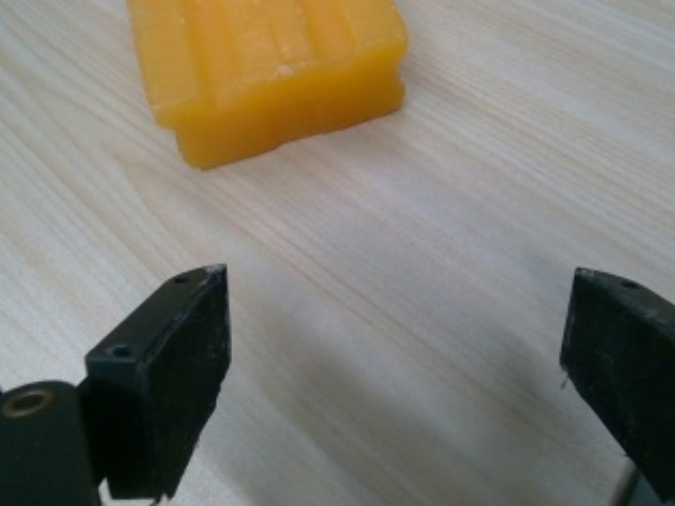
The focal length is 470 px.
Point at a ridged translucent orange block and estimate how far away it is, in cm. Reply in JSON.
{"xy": [271, 71], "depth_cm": 12.0}
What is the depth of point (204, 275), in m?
0.087
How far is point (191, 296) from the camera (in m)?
0.079
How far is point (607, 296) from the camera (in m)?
0.080
